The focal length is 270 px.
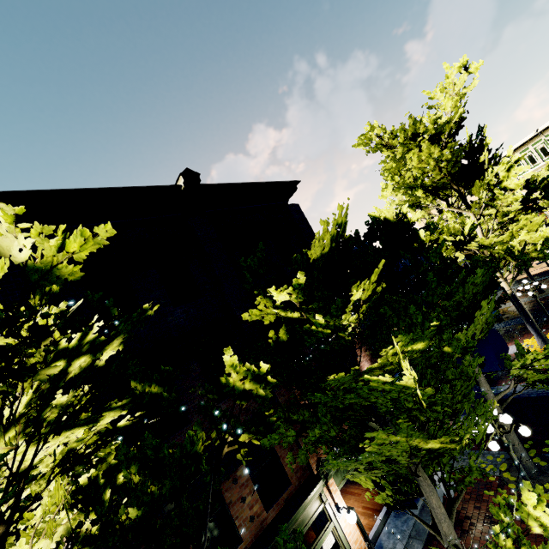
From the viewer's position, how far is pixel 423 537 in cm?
907

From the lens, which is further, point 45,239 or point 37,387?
point 37,387

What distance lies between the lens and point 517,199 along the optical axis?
13320 millimetres

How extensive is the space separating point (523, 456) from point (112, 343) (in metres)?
13.1

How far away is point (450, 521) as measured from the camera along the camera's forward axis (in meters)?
6.02

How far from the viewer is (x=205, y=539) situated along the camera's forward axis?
308 centimetres

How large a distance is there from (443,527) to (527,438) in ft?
26.2

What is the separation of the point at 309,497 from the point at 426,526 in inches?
114

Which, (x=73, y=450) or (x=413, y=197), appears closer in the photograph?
(x=73, y=450)

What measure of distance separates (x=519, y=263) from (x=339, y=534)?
1500 cm

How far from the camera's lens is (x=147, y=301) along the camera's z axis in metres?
7.72

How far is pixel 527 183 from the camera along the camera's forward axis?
13883mm

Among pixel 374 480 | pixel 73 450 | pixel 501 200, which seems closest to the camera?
pixel 73 450

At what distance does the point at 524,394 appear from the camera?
13.1 metres

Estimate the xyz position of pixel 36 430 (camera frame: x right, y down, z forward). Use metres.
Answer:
(-2.55, 1.67, 2.94)

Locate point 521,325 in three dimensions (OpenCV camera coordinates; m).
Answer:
(17.95, 3.70, 19.91)

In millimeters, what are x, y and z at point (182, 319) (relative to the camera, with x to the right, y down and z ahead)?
(-2706, 1321, 8055)

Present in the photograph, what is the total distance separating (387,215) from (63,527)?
35.4 feet

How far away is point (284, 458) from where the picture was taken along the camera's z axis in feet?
26.4

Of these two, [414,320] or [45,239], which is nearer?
[45,239]

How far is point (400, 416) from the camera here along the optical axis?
548 cm

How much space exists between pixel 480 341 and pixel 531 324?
8.84 m

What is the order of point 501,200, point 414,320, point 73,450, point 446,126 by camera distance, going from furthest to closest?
1. point 446,126
2. point 501,200
3. point 414,320
4. point 73,450
